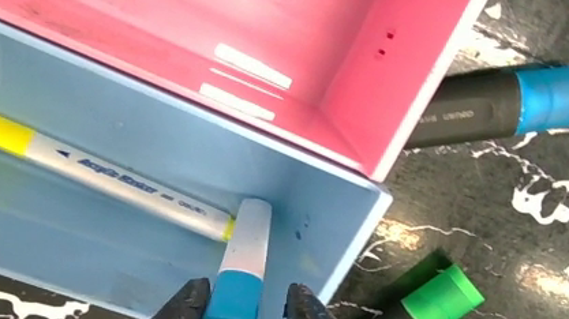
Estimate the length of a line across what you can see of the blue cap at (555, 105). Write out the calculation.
Real span ≈ 2.4 cm
Edges: (552, 68), (557, 127)
Span in the image = √((557 - 552)² + (127 - 68)²) = 59 px
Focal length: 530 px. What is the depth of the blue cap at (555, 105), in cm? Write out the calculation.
Distance = focal length × real span / span in the image = 530 × 2.4 / 59 = 21.6 cm
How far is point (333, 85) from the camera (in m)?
0.216
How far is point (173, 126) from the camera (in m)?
0.218
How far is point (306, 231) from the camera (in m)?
0.201
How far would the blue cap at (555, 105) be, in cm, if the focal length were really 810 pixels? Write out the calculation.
Distance = focal length × real span / span in the image = 810 × 2.4 / 59 = 32.9 cm
